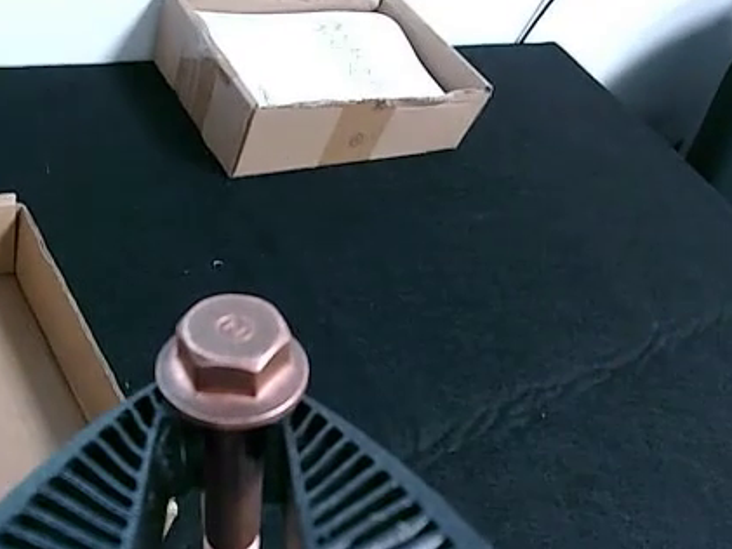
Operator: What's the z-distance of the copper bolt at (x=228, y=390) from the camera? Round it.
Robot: About 11 cm.
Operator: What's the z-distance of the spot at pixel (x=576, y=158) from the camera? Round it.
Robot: About 59 cm.
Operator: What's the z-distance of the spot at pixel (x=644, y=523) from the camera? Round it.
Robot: About 38 cm.
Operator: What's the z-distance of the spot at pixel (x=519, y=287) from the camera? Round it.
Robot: About 46 cm.
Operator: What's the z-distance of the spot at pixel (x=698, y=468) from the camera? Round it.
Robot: About 42 cm.
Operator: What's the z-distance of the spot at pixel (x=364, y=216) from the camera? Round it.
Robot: About 44 cm.
